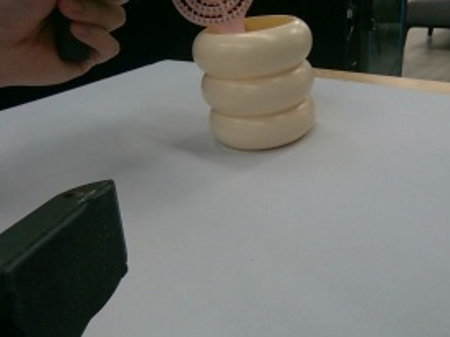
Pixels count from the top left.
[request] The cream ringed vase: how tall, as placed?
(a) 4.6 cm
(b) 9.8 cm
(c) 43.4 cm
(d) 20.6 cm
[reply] b
